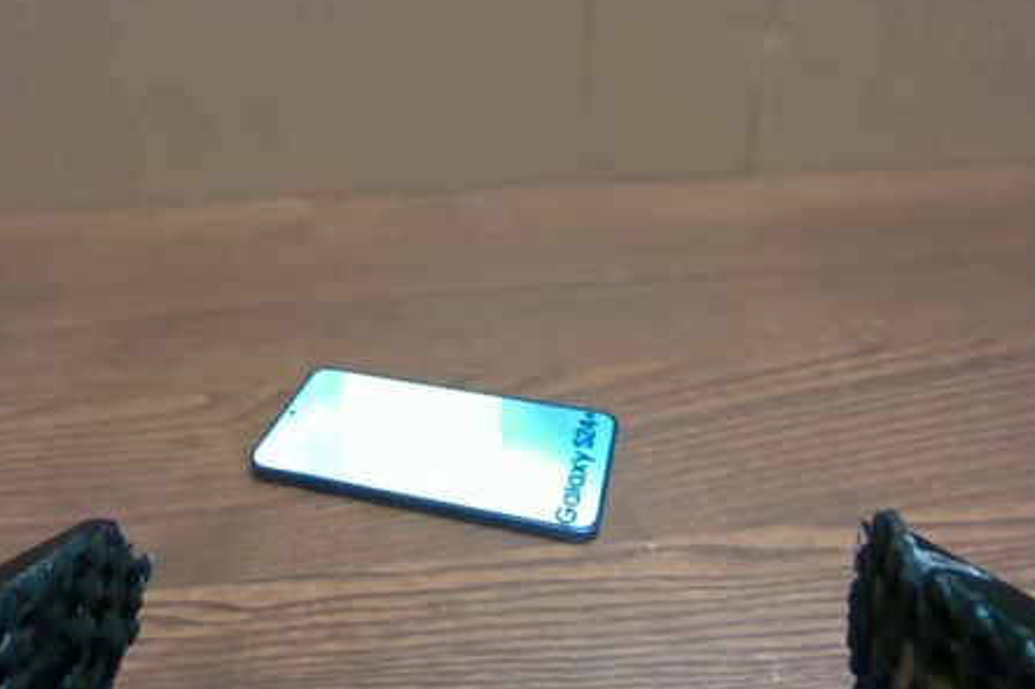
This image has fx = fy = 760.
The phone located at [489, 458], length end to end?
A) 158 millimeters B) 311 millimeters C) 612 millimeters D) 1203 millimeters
A) 158 millimeters
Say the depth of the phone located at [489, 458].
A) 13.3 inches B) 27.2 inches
A) 13.3 inches
